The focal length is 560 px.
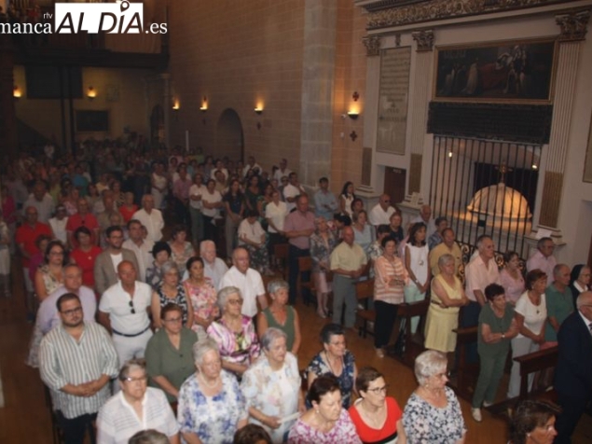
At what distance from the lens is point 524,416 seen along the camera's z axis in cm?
334

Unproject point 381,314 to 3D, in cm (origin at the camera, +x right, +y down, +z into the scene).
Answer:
(107, 116, 695)

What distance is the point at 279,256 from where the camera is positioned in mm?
9162

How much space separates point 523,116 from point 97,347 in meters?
6.84

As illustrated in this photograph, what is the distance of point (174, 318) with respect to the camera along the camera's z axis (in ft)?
14.2

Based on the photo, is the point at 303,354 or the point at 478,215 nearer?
the point at 303,354

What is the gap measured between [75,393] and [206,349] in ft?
4.06

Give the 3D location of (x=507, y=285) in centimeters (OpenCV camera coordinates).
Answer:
(242, 73, 636)

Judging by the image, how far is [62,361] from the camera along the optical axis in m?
4.16

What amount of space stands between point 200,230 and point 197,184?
3.22ft

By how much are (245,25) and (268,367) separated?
1354cm

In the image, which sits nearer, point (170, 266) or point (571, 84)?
point (170, 266)

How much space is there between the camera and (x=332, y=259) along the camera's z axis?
293 inches

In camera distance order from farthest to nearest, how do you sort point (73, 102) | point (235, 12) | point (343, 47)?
1. point (73, 102)
2. point (235, 12)
3. point (343, 47)

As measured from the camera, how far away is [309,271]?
8.90 meters

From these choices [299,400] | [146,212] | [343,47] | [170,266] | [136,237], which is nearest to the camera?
[299,400]

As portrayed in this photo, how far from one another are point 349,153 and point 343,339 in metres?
8.80

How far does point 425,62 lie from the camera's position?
10.1m

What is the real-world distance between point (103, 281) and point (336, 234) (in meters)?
3.52

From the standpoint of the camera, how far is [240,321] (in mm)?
4786

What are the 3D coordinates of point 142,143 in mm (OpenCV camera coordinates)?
(-6306, -3229, 22703)

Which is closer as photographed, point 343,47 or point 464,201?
point 464,201

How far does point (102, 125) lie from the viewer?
24.5 metres
